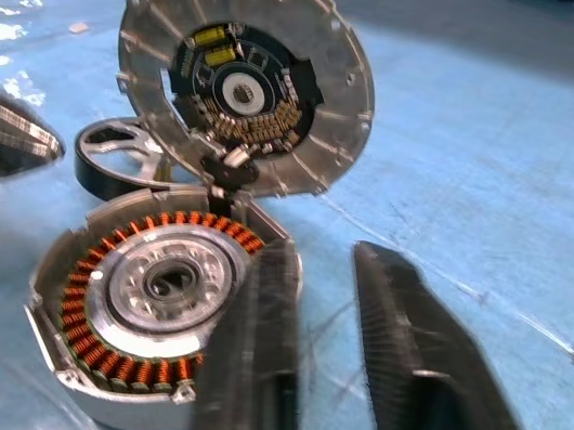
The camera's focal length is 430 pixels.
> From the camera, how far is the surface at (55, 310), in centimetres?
14 cm.
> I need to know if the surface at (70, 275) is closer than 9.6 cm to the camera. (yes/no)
No.
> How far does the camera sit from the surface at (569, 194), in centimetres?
24 cm.
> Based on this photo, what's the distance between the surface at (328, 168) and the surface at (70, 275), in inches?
4 in.
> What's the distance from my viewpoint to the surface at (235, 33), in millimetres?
134 mm.
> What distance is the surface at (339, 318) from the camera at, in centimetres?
18 cm.
